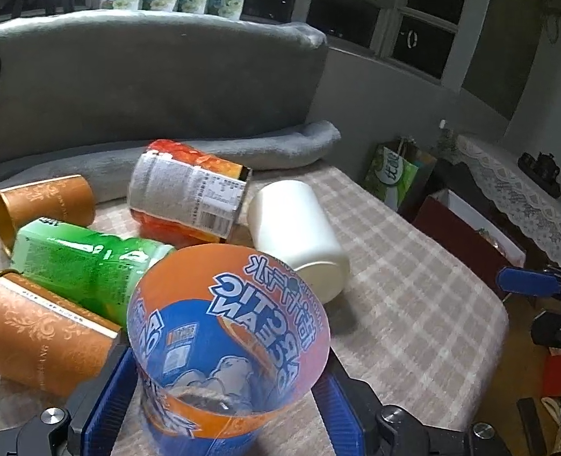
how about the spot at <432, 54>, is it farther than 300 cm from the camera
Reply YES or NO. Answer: NO
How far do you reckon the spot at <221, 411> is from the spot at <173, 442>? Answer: 4.5 cm or so.
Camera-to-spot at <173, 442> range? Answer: Maybe 9.6 cm.
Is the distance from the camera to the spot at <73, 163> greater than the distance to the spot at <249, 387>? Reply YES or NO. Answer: YES
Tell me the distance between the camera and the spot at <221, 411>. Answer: It's roughly 7.3 cm from the lens.
